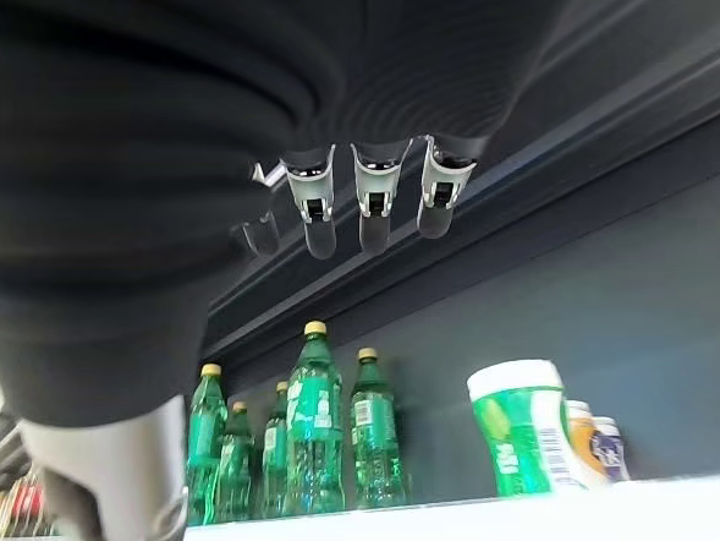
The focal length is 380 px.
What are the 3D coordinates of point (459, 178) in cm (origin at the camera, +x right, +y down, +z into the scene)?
(3.7, -3.4, 14.9)

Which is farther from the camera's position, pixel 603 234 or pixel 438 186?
pixel 603 234

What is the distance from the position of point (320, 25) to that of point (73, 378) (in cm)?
6.0

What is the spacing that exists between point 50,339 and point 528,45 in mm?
86

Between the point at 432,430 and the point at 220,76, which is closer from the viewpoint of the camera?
the point at 220,76

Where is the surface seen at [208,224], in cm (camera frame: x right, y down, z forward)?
(-2.3, -0.7, 5.9)

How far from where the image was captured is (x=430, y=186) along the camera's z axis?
0.526 feet

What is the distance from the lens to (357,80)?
0.222ft

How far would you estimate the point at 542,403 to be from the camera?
10.12 inches

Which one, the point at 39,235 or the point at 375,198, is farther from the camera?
the point at 375,198

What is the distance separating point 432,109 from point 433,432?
20.01 inches

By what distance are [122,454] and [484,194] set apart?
1.772ft

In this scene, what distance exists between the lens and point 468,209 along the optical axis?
0.557 m

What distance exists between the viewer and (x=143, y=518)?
2.42 inches

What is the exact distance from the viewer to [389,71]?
0.068 metres

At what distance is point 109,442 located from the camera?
0.182 ft

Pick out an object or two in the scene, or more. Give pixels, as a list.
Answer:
- green canister (526, 429)

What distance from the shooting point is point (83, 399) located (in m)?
0.054
